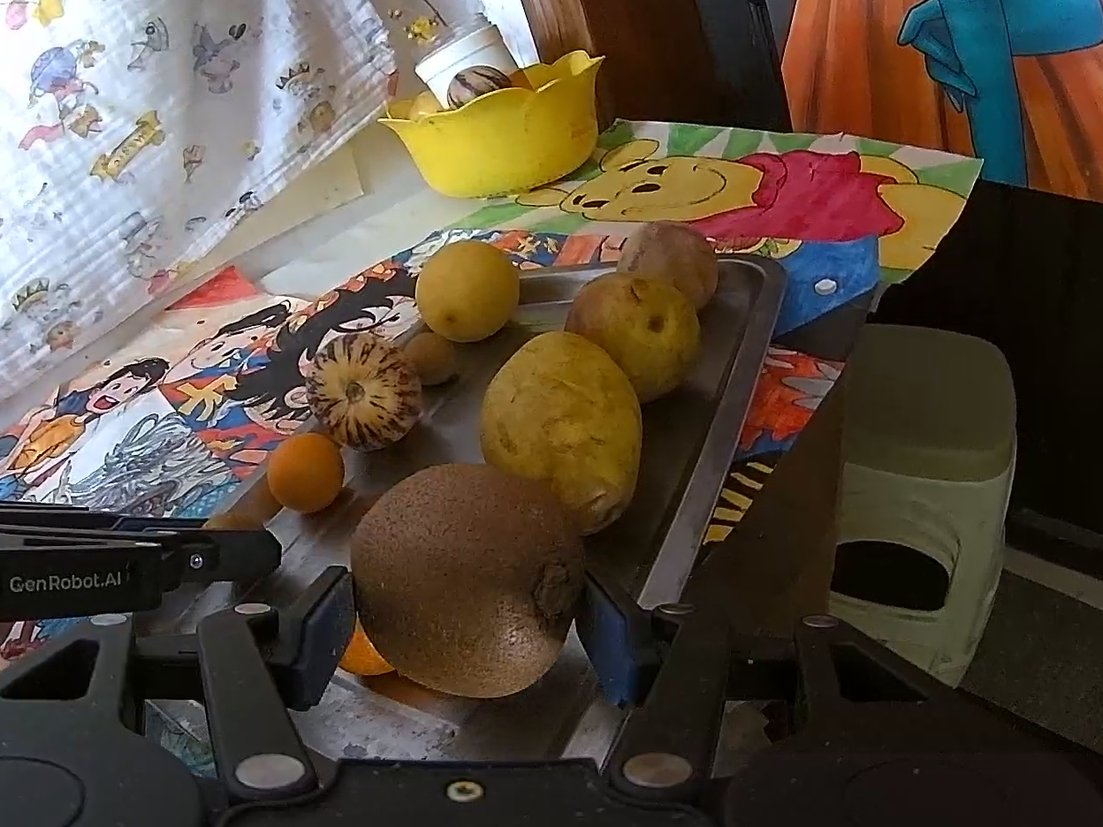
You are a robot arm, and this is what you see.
Query: Give me the width of the striped fruit at (x=361, y=384), please. (Unit: cm)
Result: 5.1
Query: Work out whether the striped fruit at (x=361, y=384) or the yellow bowl at (x=513, y=137) is the more distant one.
Result: yellow bowl
Query: Teleop here, how wide is the brown kiwi at (x=465, y=560) so I can set the jaws (cm)?
Result: 4.7
Query: Estimate how far the striped fruit at (x=361, y=384) lies from the yellow bowl at (x=513, y=137) in the physical scene. (Unit: cm)
Result: 31.8
